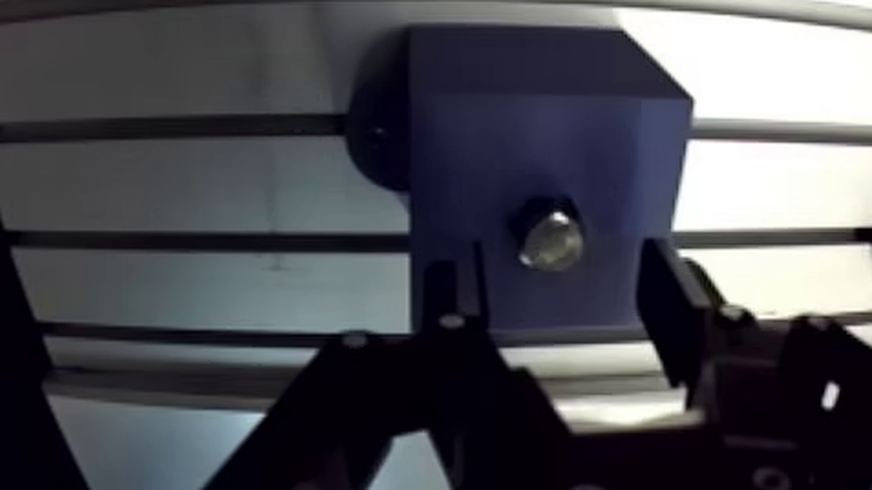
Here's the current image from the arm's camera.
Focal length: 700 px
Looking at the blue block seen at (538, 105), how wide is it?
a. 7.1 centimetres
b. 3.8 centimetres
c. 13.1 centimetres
a. 7.1 centimetres
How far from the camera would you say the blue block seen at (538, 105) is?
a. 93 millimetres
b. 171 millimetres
b. 171 millimetres
